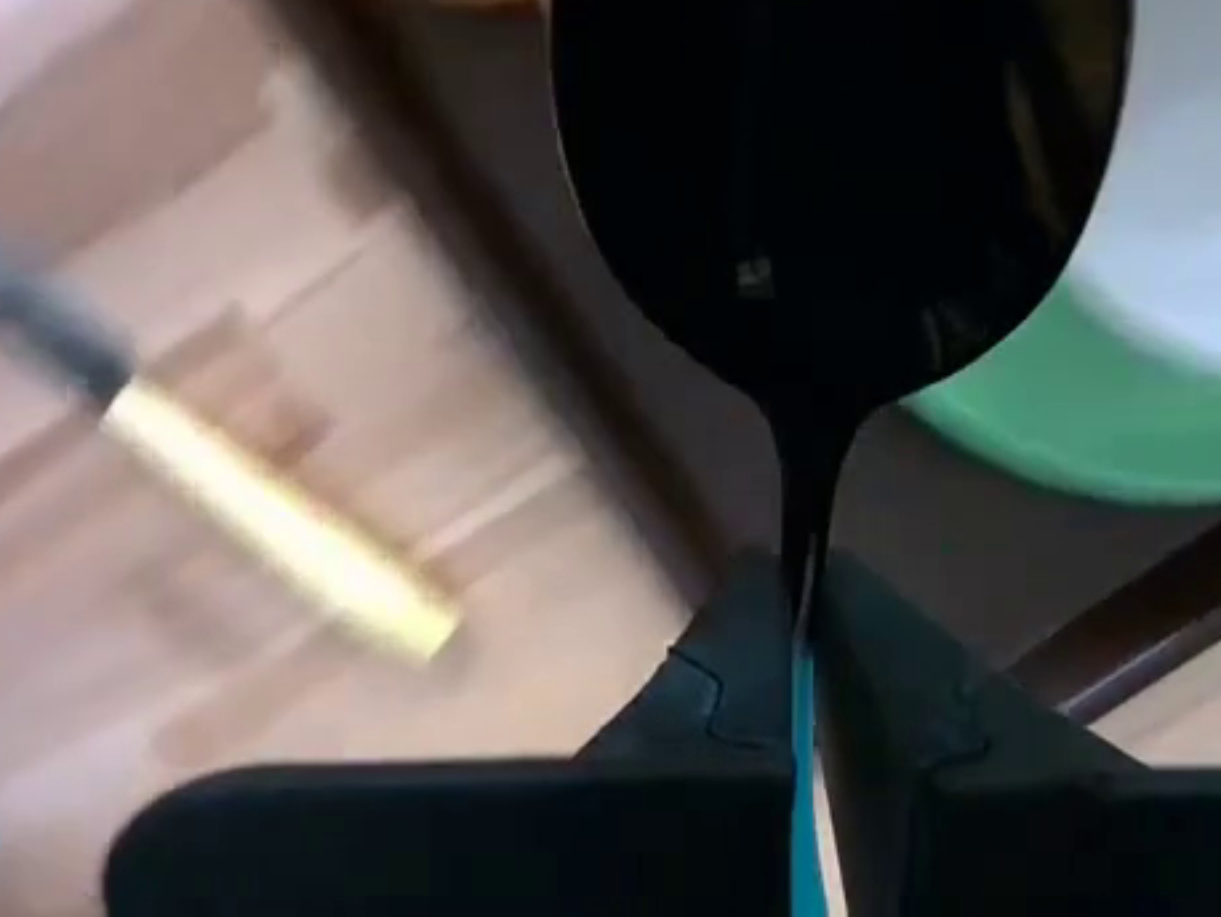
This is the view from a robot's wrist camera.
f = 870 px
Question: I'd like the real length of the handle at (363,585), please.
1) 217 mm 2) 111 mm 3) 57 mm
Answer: 2) 111 mm

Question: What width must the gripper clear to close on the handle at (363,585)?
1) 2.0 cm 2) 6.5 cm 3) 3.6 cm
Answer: 1) 2.0 cm

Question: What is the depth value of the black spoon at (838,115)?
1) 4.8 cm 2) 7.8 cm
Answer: 2) 7.8 cm

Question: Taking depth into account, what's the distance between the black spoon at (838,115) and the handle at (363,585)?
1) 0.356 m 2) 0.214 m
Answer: 2) 0.214 m

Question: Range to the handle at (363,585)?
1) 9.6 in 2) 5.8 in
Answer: 1) 9.6 in

